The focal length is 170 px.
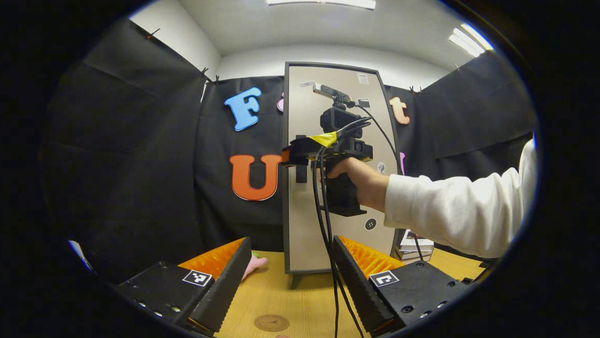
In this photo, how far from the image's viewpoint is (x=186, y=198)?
890mm

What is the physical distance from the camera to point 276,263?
65.2 cm

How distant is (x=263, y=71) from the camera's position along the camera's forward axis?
140.8cm

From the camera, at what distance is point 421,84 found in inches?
46.04

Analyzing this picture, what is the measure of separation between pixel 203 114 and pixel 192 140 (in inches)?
10.61

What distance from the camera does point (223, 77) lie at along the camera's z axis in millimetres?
1393

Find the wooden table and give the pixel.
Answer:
(298, 304)

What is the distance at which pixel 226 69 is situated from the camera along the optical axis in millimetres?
1437

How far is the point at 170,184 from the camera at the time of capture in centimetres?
79.1

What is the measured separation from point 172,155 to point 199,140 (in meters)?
0.275

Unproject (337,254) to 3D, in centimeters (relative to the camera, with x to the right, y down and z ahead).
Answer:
(3.4, 8.7, 12.7)

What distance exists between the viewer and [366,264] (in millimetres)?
89

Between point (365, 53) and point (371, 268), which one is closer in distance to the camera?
point (371, 268)

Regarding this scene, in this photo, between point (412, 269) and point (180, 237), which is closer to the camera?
point (412, 269)

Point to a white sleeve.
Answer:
(457,210)

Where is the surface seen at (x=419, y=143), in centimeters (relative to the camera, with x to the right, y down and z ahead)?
(88.9, -20.7, 97.5)

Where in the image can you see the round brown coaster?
[271,323]

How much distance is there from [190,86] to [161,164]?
692 mm

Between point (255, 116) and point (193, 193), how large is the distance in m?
0.757

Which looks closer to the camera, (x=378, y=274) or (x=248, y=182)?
(x=378, y=274)
